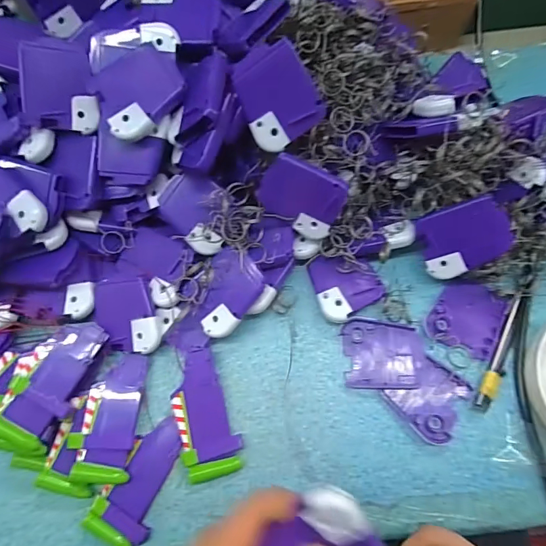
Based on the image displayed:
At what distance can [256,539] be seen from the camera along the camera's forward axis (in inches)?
7.70

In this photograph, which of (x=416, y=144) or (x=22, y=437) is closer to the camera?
(x=22, y=437)

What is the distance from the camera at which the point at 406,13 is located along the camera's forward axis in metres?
0.359

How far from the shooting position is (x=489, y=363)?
29.6cm

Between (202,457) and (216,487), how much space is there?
0.085 feet

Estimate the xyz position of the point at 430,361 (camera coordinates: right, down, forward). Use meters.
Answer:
(0.121, 0.068, 0.301)

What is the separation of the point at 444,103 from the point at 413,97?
2.5cm

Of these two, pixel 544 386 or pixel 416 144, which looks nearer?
pixel 544 386

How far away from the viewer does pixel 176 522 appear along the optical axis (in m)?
0.283

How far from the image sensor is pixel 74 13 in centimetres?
29.8

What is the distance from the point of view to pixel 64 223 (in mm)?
316

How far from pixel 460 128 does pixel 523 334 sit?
0.164 meters

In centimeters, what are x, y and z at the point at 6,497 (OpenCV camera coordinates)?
(-19.8, 16.7, 29.7)

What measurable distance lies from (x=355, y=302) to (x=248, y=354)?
0.312 ft

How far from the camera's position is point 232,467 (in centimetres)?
28.9

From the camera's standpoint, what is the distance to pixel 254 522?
198 mm

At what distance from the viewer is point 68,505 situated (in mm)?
289

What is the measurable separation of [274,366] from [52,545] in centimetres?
19.9

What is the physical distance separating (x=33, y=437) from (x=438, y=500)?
0.286 m

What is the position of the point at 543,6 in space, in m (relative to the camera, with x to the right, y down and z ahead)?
(0.350, -0.345, 0.493)
